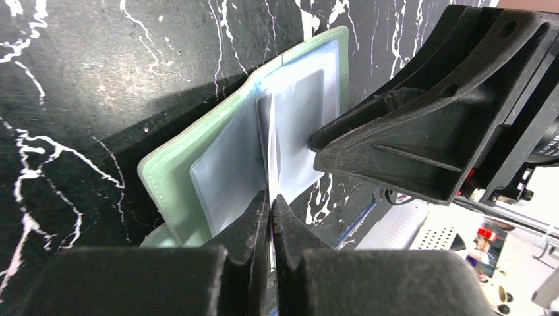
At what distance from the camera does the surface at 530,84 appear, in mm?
126
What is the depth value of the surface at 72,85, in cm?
9.5
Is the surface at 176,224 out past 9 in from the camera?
No
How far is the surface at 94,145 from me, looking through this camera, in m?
0.107
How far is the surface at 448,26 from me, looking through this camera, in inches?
6.5
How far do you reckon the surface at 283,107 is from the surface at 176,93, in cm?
6.2
